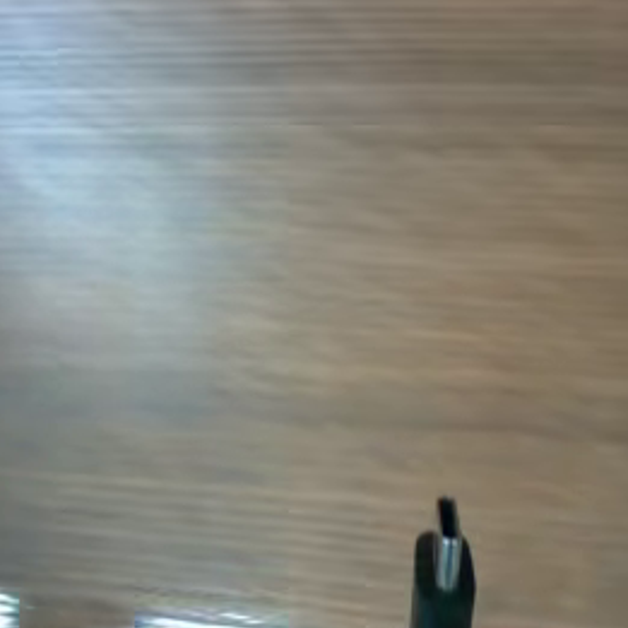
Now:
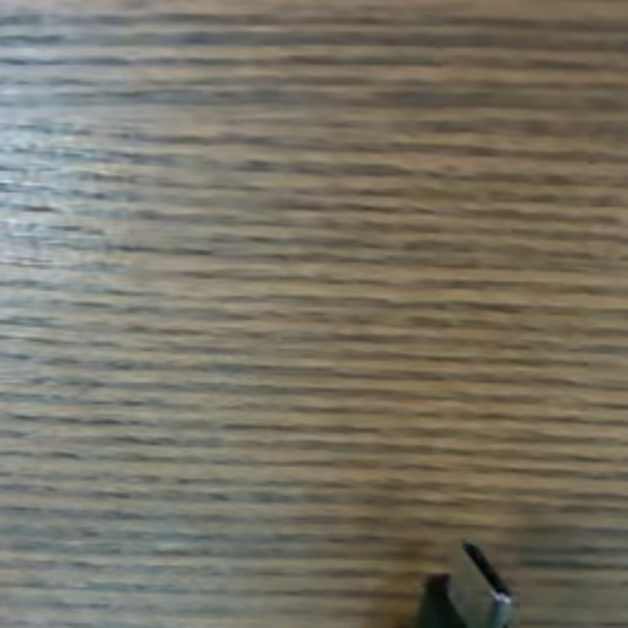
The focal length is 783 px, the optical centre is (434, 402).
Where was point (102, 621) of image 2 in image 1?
[344, 477]
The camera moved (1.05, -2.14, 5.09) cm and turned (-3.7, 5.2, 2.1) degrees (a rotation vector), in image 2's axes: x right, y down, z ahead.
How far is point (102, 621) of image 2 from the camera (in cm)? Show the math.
Match in image 1: (344, 477)
Lens distortion: small
Without the rotation = (344, 477) rotated by (3.7, -5.2, -2.1) degrees = (274, 431)
Disparity in y = 431 - 621 = -190 px
Pixels from centre = 431 - 402 = 29 px
Depth = (focal length × move down - pixels from centre × move ahead) / disparity = (783 × (-2.14) - 29 × 5.09) / (-190) = (-1675.62 - 147.61) / (-190) = -1823.23 / (-190) = 9.6 cm
